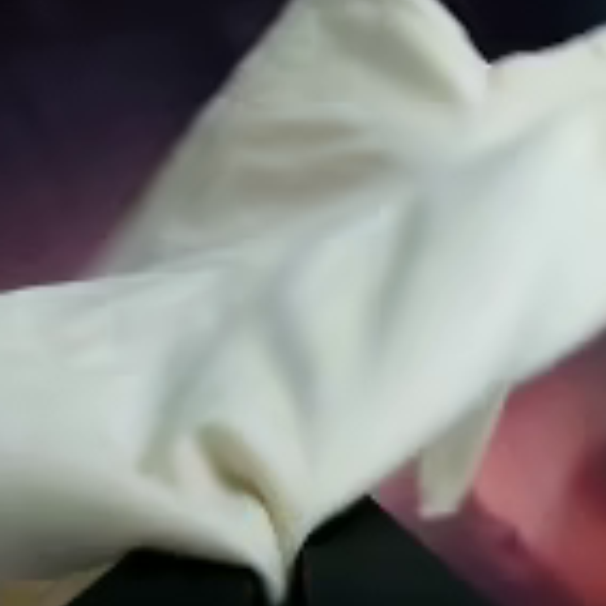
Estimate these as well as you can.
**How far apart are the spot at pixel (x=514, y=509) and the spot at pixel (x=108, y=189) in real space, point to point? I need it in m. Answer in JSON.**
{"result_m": 0.366}

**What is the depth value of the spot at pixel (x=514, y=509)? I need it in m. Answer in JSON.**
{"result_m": 0.743}

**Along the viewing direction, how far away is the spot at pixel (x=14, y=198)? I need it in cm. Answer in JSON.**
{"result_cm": 65.6}

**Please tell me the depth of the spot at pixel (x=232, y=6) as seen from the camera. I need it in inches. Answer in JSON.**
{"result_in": 30.8}

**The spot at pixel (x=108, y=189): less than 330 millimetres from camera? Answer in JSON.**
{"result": false}

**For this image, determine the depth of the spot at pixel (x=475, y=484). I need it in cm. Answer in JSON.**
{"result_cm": 73.7}

